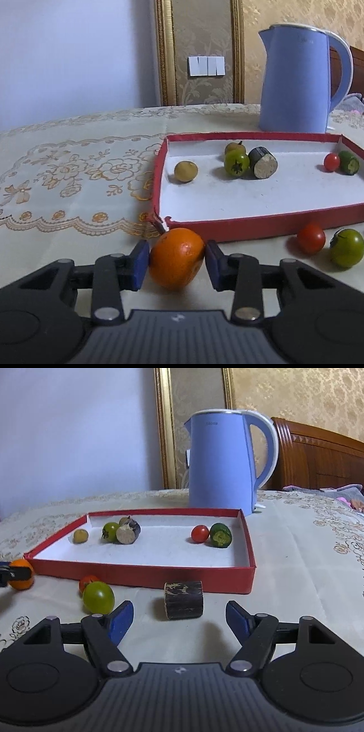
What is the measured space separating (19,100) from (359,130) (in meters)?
1.256

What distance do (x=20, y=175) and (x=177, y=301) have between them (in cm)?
34.8

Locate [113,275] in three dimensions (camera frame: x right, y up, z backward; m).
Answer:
(-0.025, -0.035, -0.082)

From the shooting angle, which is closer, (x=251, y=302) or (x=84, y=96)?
(x=251, y=302)

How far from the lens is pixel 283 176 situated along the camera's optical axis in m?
0.302

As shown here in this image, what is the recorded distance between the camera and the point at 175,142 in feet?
1.146

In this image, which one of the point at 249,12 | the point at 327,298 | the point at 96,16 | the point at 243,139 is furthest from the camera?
the point at 249,12

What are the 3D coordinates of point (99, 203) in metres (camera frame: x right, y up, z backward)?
(-0.097, -0.025, -0.269)

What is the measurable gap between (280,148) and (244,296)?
0.336 meters

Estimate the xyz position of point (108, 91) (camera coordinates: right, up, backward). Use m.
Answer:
(-0.324, 0.404, -0.976)

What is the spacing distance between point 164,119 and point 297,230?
42.3 centimetres

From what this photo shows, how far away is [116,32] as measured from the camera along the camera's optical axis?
0.863 m

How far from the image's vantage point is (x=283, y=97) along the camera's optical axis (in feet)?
1.332

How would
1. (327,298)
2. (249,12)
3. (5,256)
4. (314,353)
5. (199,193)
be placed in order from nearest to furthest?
(314,353), (327,298), (5,256), (199,193), (249,12)

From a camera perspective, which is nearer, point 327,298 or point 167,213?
point 327,298

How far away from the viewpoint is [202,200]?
267mm

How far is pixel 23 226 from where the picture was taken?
0.231m

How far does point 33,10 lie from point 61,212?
40.09 inches

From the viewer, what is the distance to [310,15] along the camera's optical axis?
1032 mm

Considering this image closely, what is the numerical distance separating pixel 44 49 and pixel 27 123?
342 mm

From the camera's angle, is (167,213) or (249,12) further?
(249,12)

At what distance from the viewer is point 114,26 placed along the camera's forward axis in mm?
848

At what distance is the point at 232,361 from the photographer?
0.043 metres
